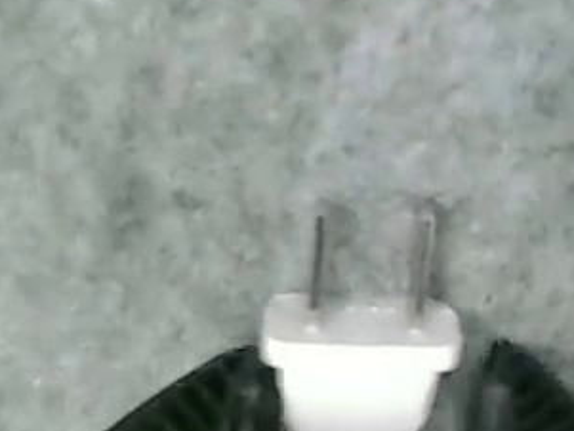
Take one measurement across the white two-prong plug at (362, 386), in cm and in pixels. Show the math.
Physical span ~ 2.4 cm
Edge pixels: (284, 404), (456, 365)
Span in pixels = sqrt((456 - 284)**2 + (404 - 365)**2) = 176 px
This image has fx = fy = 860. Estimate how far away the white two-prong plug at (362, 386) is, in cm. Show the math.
Depth = focal length * physical span / span in pixels = 860 * 2.4 / 176 = 11.7 cm
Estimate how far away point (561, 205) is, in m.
0.119
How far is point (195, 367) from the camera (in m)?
0.125
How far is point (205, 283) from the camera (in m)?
0.120
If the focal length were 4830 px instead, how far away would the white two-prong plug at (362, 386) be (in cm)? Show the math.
Depth = focal length * physical span / span in pixels = 4830 * 2.4 / 176 = 65.9 cm
